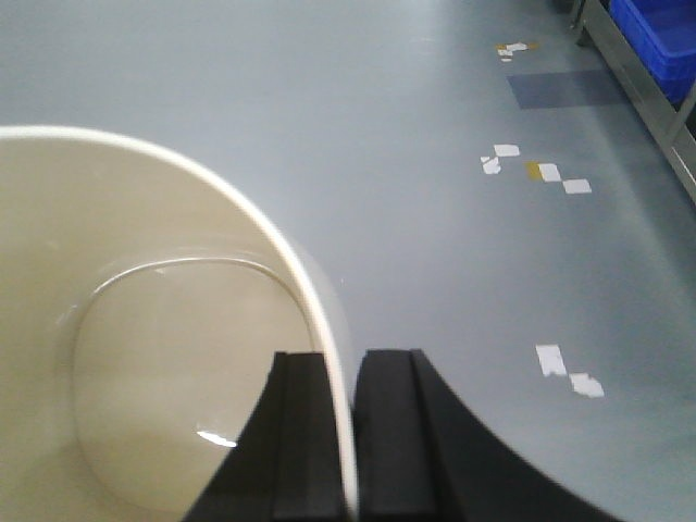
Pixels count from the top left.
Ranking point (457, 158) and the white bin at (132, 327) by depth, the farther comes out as point (457, 158).
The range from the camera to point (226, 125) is six feet.
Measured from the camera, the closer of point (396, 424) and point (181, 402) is point (396, 424).
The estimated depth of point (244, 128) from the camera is six feet.
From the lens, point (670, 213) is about five feet away.
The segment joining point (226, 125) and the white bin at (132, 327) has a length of five feet.
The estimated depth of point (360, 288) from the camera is four feet.
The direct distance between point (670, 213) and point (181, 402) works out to five feet.
